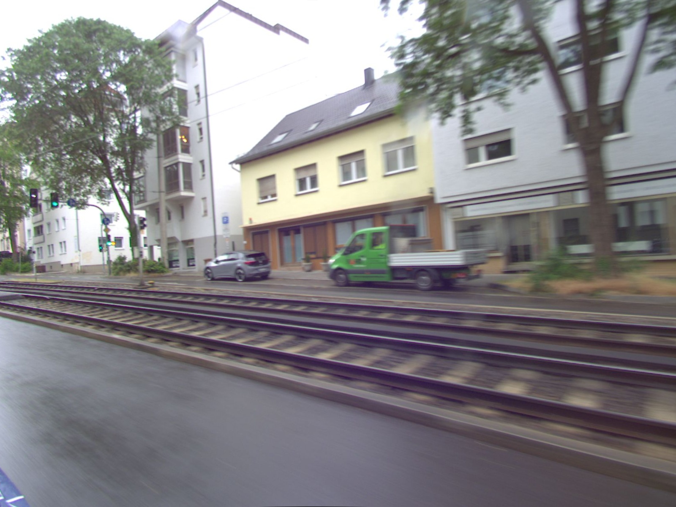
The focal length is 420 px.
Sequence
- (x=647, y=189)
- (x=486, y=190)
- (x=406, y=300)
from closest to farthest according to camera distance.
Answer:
(x=406, y=300) < (x=647, y=189) < (x=486, y=190)

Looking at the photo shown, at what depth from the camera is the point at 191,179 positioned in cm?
3125

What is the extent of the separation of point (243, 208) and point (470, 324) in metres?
25.8

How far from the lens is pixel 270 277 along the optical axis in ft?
75.8

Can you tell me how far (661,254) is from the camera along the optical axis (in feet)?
47.5

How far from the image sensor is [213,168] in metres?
29.8

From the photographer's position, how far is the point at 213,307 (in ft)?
37.3

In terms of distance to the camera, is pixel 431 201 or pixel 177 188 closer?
pixel 431 201

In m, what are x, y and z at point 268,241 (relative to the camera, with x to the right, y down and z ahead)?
(-4.45, -0.77, 26.48)

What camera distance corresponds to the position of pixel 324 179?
23.4 metres

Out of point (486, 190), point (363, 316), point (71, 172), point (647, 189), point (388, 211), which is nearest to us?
point (363, 316)

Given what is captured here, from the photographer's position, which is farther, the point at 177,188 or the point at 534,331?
the point at 177,188

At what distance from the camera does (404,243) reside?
15.0 metres

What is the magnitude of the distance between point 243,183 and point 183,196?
594 centimetres

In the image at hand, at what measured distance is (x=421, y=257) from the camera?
47.5 feet

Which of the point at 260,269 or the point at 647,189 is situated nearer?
the point at 647,189

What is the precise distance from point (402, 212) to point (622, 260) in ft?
31.7

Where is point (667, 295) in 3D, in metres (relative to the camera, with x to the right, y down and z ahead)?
(7.97, 0.98, 10.67)

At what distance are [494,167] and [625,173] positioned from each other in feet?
14.1

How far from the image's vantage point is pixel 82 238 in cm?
4535

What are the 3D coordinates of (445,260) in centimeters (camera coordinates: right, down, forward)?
(348, 23, 1392)

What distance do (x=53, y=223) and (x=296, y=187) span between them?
136 feet

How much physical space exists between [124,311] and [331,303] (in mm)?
5653
